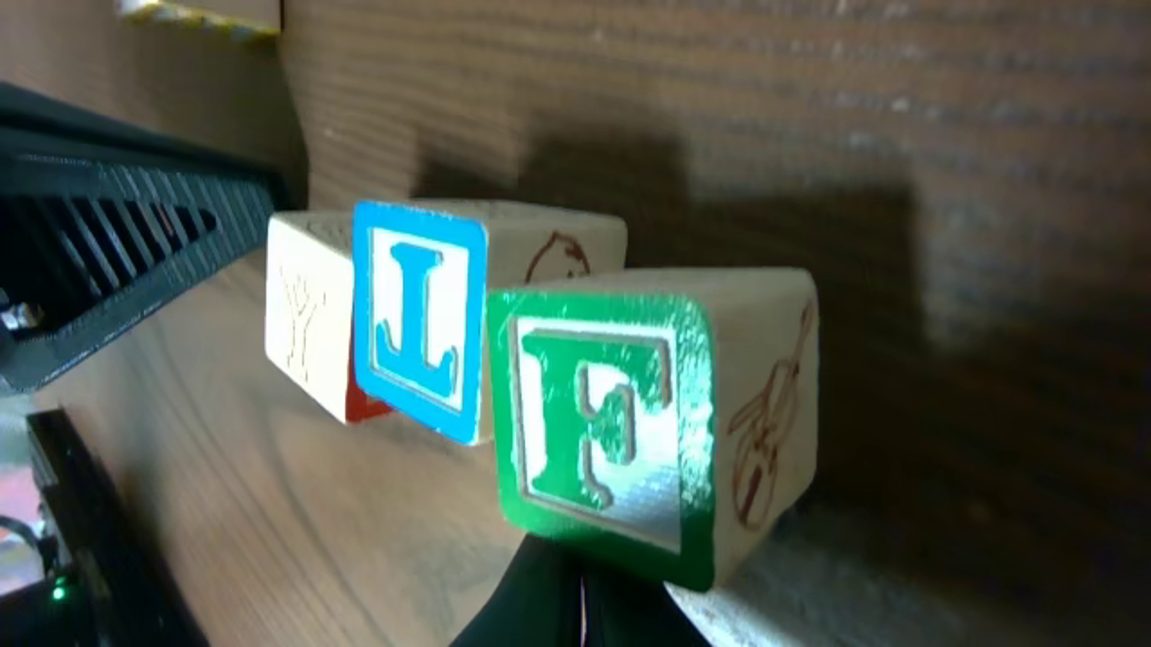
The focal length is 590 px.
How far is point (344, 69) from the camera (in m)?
0.136
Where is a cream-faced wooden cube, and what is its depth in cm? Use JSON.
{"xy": [657, 360], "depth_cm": 5.6}
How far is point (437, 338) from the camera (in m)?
0.078
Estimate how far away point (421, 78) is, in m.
0.119
